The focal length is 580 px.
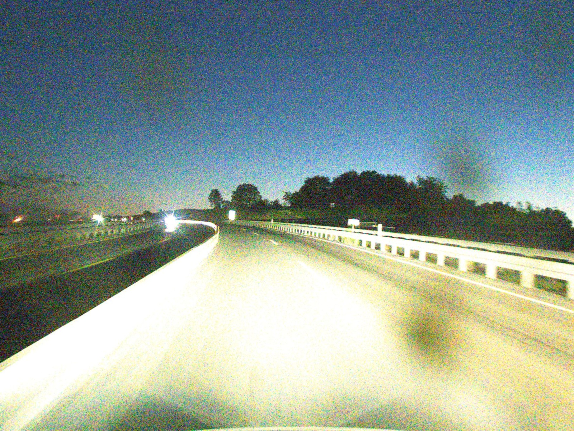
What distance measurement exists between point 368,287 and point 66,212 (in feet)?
73.2

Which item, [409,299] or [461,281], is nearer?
[409,299]

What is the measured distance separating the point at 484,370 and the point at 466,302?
4.86 metres

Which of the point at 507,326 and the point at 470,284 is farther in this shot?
the point at 470,284

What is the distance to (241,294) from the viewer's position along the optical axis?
11.2 m

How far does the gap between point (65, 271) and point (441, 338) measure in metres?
11.0

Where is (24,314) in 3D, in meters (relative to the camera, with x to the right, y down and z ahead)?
(-3.91, 1.41, 8.55)

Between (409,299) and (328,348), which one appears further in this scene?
(409,299)

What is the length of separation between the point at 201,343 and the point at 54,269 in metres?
10.6

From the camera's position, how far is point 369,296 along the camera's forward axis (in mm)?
11480

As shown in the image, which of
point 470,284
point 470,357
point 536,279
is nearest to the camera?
point 470,357

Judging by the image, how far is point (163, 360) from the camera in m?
6.09

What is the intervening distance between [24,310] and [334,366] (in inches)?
218

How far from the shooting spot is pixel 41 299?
33.8 feet

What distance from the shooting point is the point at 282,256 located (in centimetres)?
2165

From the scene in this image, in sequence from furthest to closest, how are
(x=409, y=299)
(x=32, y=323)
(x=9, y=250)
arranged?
(x=9, y=250), (x=409, y=299), (x=32, y=323)

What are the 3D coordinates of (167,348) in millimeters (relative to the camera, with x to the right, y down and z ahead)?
(-1377, 1454, 6637)

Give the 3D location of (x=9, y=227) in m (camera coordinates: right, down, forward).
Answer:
(-10.25, 0.44, 21.19)

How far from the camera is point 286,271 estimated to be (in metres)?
15.8

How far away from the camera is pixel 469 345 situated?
707 cm

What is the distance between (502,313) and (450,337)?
2.28 metres

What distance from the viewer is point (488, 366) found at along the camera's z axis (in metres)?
6.04

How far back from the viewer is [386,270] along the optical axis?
1669 cm
